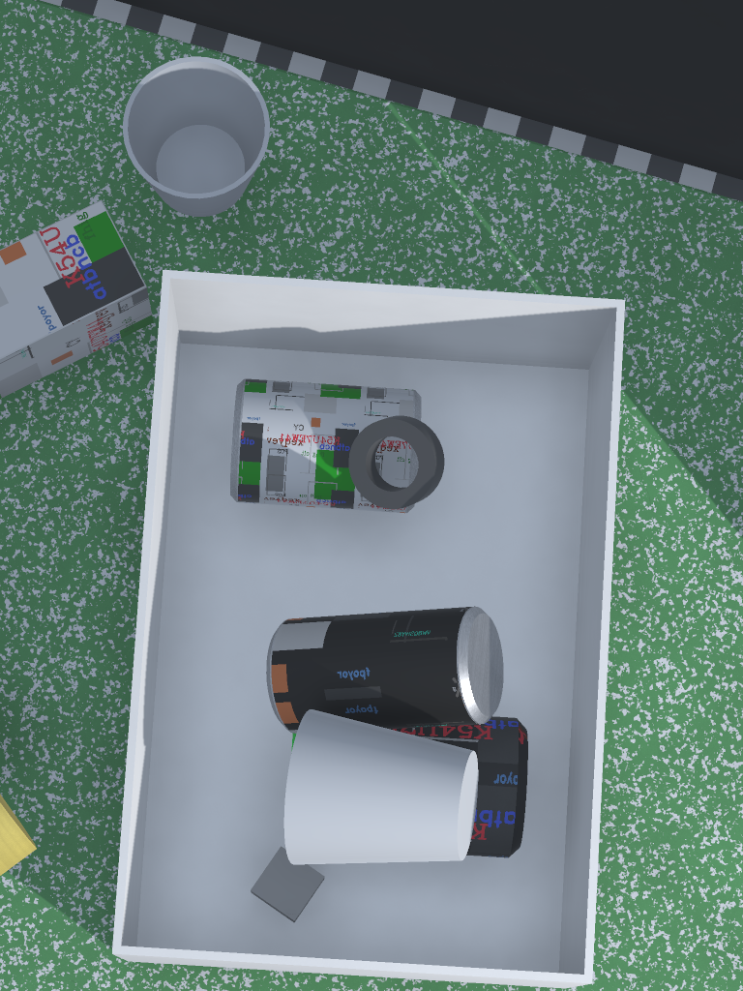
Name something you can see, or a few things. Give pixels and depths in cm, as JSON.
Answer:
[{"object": "can", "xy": [314, 442], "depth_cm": 184.2}, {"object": "cup", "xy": [376, 795], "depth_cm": 170.8}]

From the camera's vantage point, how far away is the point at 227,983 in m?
1.86

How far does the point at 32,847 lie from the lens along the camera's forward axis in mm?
1222

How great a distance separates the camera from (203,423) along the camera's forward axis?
1.92m

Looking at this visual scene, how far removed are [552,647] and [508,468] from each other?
0.11 m

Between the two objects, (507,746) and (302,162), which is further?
(302,162)

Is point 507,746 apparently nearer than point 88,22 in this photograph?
Yes

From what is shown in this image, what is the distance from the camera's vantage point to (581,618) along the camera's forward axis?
6.113 ft

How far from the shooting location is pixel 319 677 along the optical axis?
1.76 meters

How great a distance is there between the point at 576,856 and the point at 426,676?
14.9cm

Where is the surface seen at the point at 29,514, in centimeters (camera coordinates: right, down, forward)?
(-20.8, 1.1, 190.8)

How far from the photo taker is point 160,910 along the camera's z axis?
186.6cm

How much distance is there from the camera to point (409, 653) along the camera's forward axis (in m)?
1.75

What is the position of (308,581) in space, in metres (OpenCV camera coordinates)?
(-0.038, 0.052, 1.902)

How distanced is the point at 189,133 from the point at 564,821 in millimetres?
482

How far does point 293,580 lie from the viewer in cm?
190.2

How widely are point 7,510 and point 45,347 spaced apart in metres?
0.11
